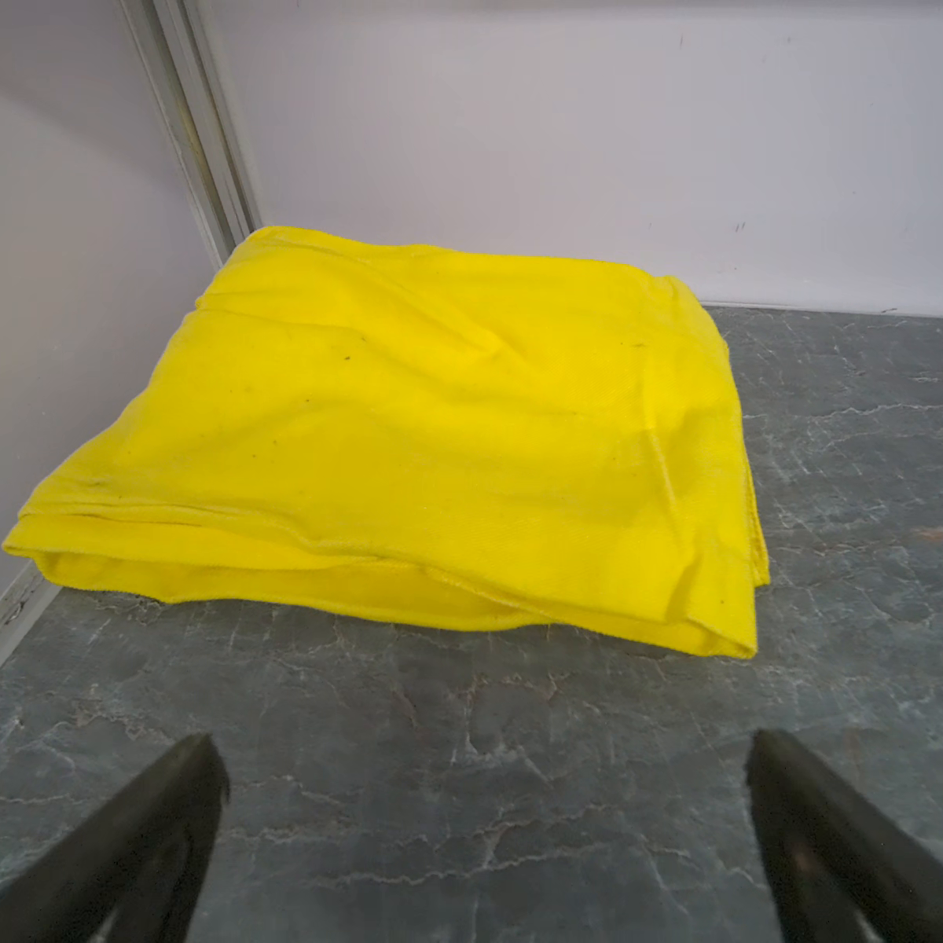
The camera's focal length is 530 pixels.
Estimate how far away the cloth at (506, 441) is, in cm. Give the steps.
Physical span ≈ 32.1 cm
Opposite edges: (129, 404), (747, 466)
Span in pixels = √((747 - 129)² + (466 - 404)²) = 621 px
Depth = focal length · physical span / span in pixels = 530 · 32.1 / 621 = 27.4 cm
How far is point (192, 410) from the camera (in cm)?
28.8
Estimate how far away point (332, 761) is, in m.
0.198
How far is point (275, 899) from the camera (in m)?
0.171
